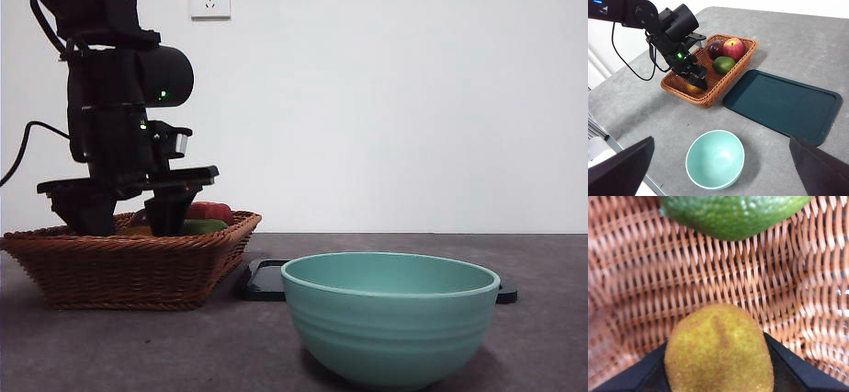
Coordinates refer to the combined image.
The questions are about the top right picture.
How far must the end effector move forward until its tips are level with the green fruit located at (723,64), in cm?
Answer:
44.3 cm.
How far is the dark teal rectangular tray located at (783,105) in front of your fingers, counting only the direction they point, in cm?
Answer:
32.2 cm.
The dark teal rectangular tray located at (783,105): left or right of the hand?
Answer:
Right.
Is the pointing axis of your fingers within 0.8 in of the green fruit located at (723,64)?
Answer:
No.
